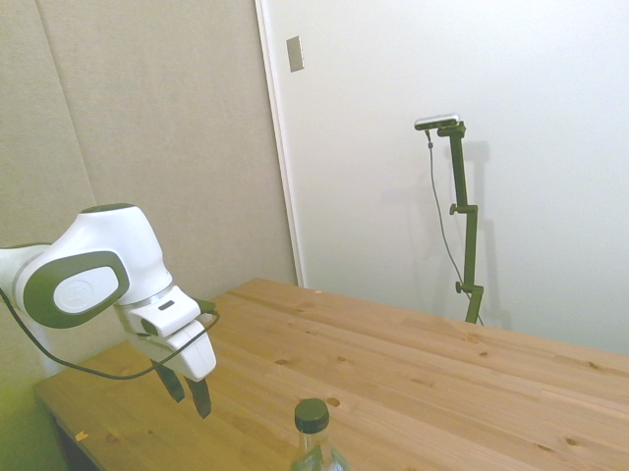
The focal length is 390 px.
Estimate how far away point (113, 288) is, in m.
0.47
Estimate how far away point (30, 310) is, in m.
0.43
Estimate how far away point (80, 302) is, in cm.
44.9
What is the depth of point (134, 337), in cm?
62.0
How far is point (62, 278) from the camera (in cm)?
43.4
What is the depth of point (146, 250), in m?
0.52
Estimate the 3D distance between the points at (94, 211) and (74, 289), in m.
0.10
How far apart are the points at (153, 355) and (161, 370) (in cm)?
4.7
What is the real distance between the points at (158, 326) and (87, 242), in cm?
13.5
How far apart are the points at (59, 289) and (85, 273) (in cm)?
3.1
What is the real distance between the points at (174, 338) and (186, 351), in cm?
2.4
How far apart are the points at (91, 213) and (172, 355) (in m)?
0.22
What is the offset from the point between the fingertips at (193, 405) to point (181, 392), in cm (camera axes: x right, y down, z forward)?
-2.8, -1.2, 2.6
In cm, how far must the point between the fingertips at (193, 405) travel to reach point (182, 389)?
4.2
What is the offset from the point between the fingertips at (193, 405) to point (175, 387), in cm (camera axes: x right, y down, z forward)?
-3.5, -2.3, 1.8
